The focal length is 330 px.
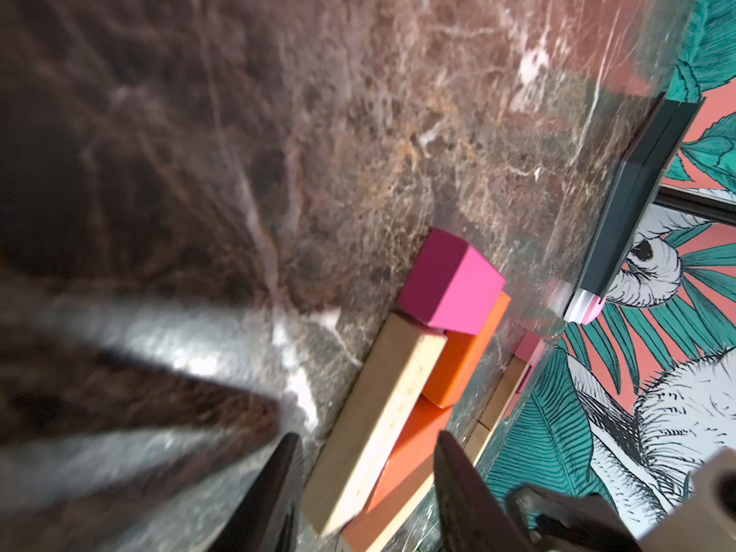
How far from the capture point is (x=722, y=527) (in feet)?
0.557

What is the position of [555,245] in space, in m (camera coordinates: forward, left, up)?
(0.284, -0.158, 0.025)

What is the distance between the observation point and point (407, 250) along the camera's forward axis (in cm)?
11.0

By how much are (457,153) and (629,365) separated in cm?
83.4

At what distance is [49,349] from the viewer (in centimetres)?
4.8

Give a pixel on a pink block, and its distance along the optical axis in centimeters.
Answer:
(531, 346), 34.9 centimeters

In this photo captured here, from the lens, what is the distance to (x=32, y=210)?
0.134 ft

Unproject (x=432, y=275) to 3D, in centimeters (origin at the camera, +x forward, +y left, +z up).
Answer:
(11.2, -2.1, 0.0)

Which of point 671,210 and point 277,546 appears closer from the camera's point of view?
point 277,546

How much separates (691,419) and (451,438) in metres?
0.853

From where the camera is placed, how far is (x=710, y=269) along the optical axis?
677mm

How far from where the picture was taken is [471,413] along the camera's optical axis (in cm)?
30.8

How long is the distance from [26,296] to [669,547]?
298 mm

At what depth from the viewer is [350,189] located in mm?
79

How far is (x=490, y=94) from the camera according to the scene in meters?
0.108

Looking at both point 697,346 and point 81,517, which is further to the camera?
point 697,346

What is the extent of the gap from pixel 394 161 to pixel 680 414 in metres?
0.882
